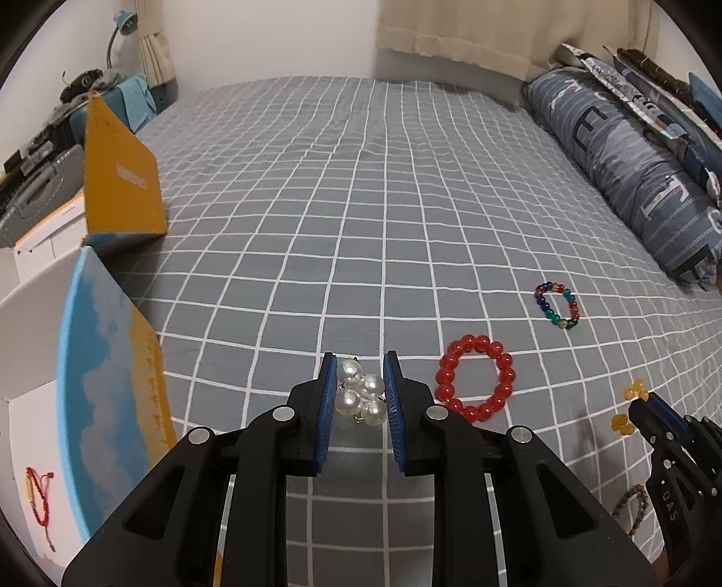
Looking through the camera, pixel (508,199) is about 407 mm away.
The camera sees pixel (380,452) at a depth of 166 mm.
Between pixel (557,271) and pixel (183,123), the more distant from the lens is pixel (183,123).
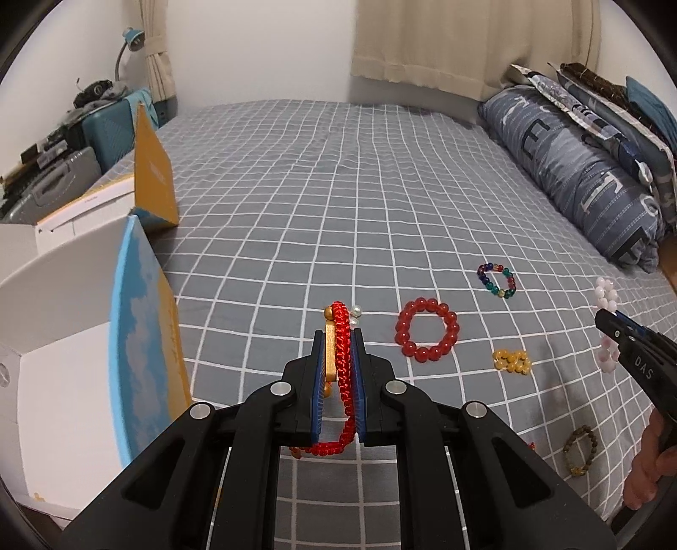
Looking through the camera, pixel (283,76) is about 833 mm away.
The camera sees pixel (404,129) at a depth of 781 mm.
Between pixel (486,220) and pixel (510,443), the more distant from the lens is pixel (486,220).
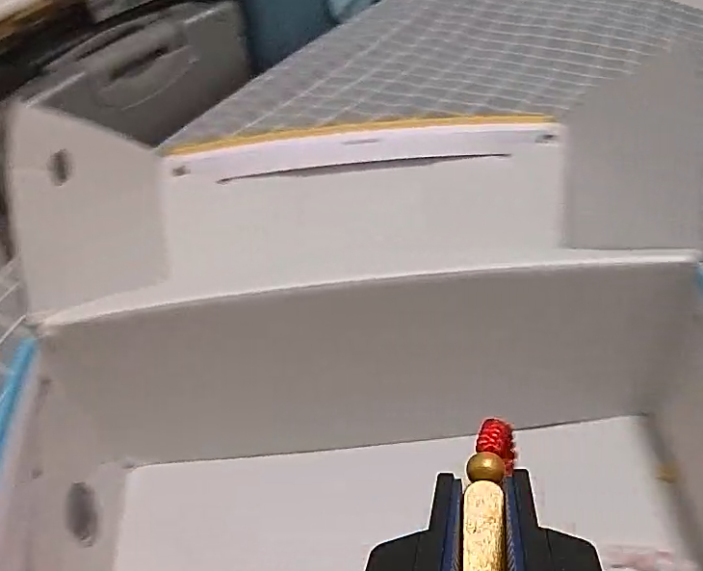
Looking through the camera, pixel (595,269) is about 251 mm away.
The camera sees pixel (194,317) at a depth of 267 mm.
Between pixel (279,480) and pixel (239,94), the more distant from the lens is pixel (239,94).
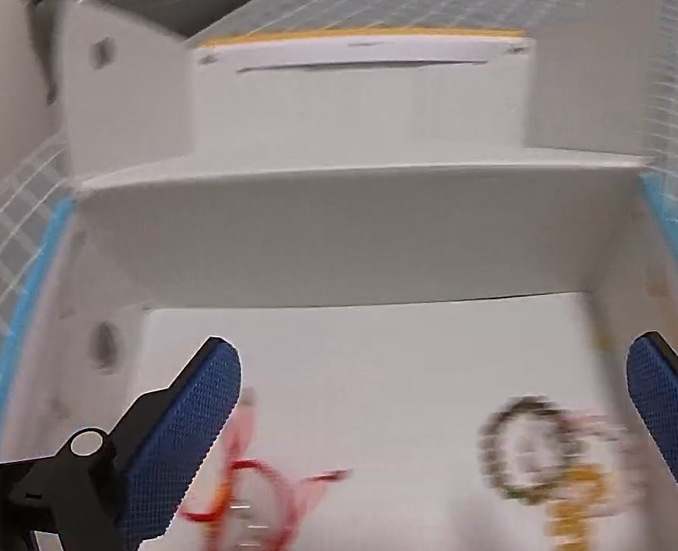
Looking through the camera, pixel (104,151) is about 282 mm away.
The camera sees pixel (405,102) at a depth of 434 mm.
